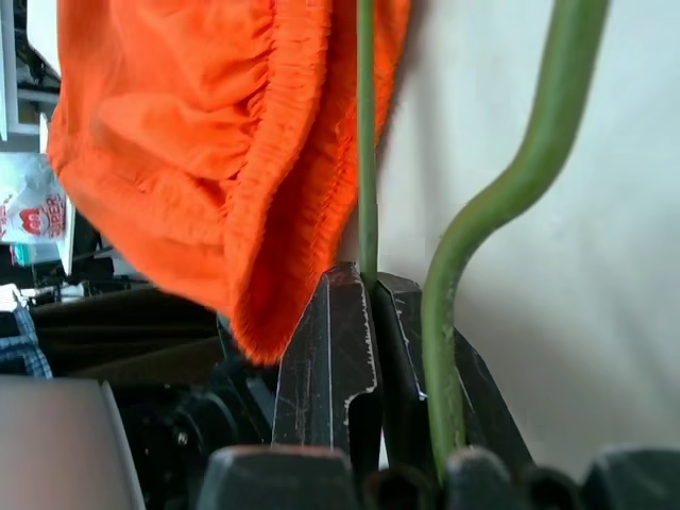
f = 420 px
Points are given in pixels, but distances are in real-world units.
The direct distance between point (472, 160) and point (455, 118) works out to 1.1 cm.
The direct distance between point (386, 288) and point (431, 158) works out to 4.2 cm.
The direct distance between point (342, 351) and point (548, 91) works out to 4.3 cm.
Between point (455, 118) and point (548, 91), the lens is nearest to point (548, 91).
